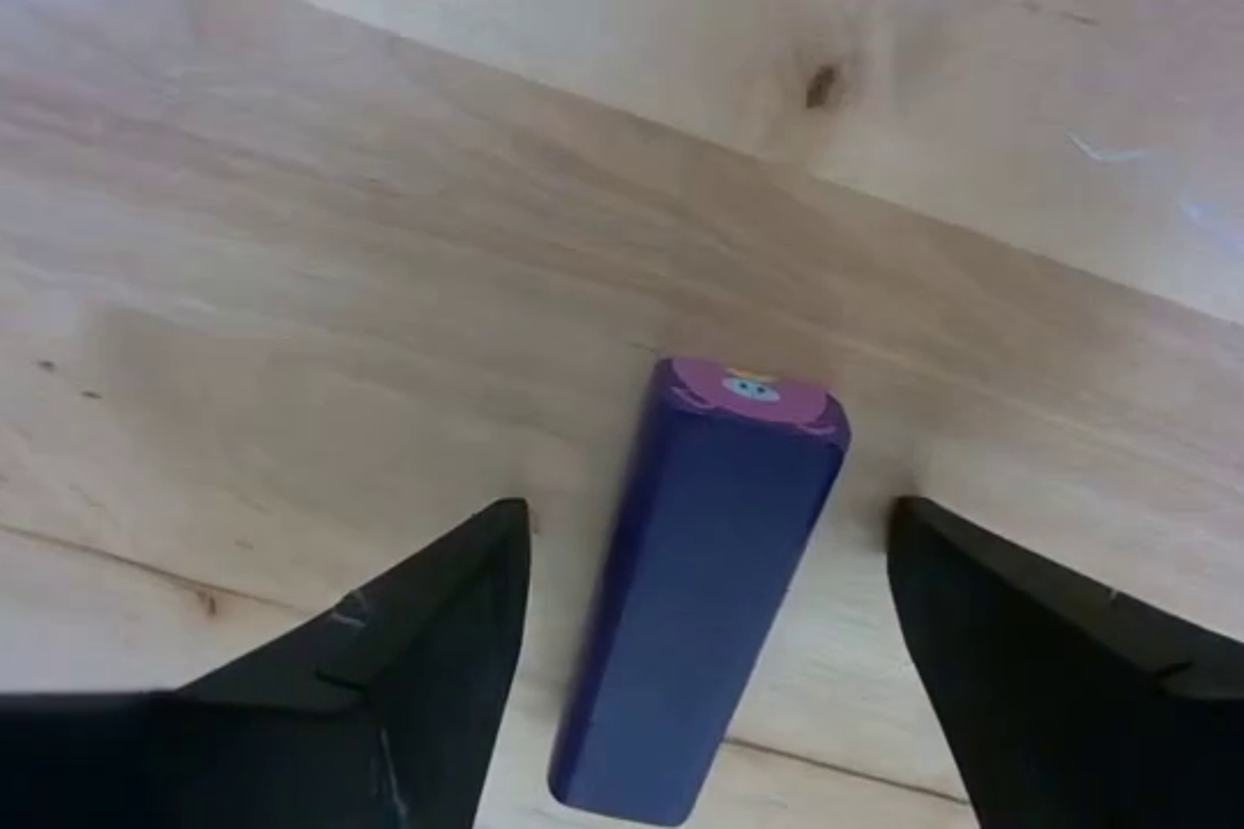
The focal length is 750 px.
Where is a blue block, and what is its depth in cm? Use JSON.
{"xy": [742, 434], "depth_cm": 9.0}
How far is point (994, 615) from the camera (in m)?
0.081
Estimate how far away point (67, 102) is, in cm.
8.9
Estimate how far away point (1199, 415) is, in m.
0.100
